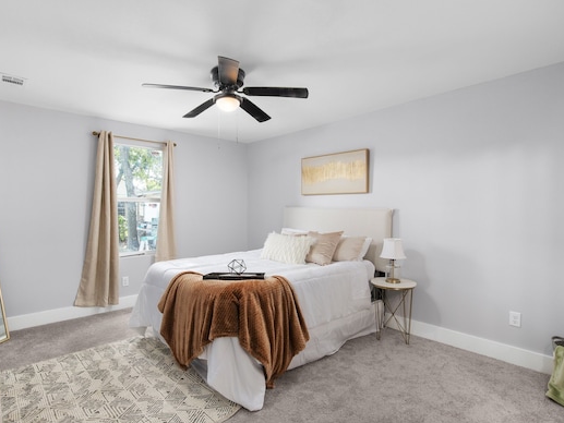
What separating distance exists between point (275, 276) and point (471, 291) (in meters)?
1.93

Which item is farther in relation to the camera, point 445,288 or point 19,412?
point 445,288

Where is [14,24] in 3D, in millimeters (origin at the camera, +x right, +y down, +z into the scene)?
(-1701, -1189, 2031)

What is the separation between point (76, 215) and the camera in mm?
3900

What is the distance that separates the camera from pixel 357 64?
8.76 ft

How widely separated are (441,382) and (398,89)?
2586mm

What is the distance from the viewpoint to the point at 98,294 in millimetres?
3998

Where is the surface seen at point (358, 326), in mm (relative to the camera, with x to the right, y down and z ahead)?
(770, 1169, 3353)

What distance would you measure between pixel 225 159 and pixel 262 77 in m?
2.62

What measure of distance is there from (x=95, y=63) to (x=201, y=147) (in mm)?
2498

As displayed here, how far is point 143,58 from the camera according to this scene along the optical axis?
250 cm

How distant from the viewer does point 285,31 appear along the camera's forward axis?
215 centimetres

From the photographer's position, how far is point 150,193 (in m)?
4.61

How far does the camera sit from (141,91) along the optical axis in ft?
10.4

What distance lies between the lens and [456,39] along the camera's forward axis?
2.31 metres

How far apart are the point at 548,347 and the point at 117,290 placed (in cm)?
444

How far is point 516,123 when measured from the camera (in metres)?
2.92

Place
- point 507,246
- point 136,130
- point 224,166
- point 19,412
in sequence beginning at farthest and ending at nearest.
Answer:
1. point 224,166
2. point 136,130
3. point 507,246
4. point 19,412

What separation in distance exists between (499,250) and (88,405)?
137 inches

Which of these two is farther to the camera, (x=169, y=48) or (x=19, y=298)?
(x=19, y=298)

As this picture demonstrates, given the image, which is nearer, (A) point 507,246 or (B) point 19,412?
(B) point 19,412

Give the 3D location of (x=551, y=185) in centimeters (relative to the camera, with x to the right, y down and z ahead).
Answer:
(217, -21, 274)

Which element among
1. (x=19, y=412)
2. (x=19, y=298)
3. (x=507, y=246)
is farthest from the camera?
(x=19, y=298)
